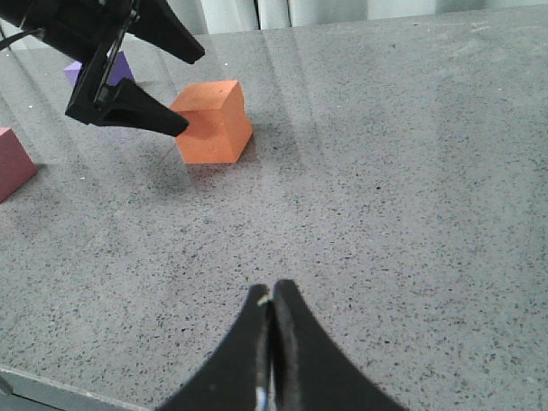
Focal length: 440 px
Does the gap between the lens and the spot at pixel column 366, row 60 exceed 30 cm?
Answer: Yep
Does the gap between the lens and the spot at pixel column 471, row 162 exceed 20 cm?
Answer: Yep
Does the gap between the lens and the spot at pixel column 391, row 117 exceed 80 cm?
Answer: Nope
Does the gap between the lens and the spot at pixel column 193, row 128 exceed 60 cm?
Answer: Nope
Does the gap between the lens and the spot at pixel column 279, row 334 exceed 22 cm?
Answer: Nope
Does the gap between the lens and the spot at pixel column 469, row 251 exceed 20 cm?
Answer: Yep
